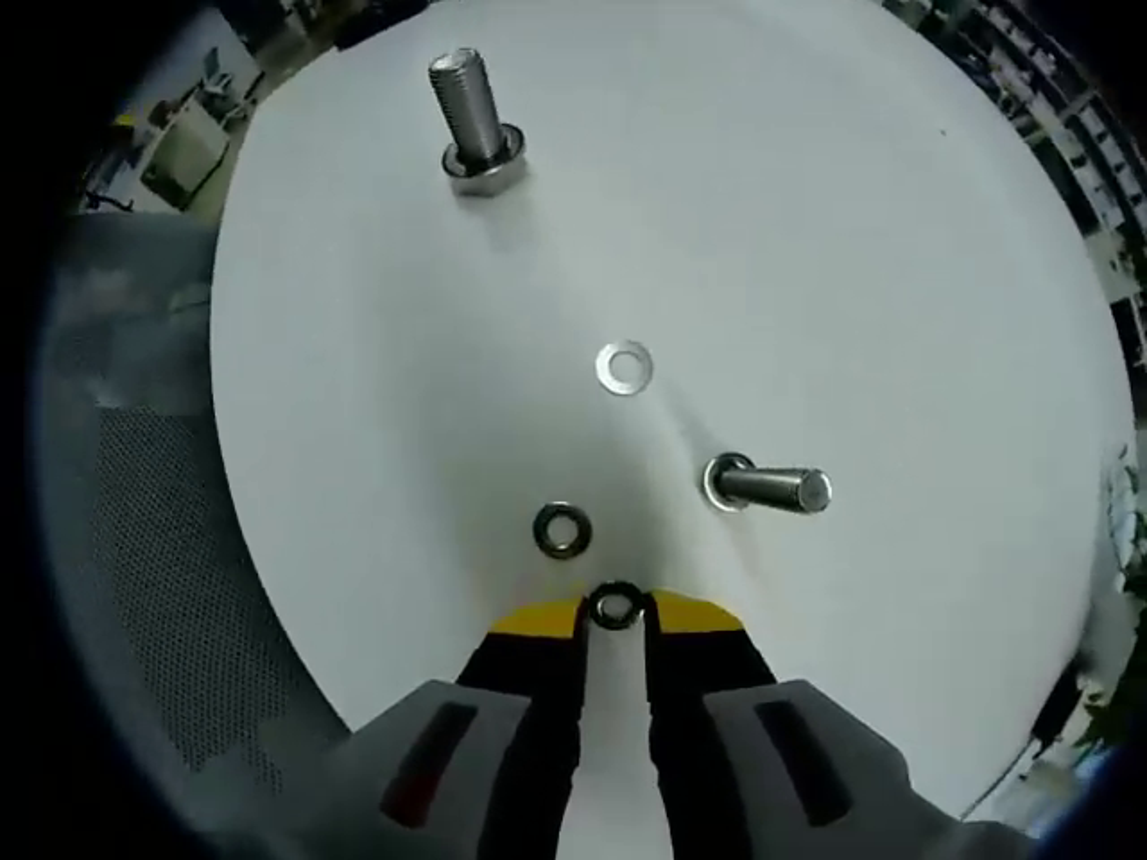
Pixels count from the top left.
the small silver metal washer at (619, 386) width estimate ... 2 cm.
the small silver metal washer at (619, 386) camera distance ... 13 cm.
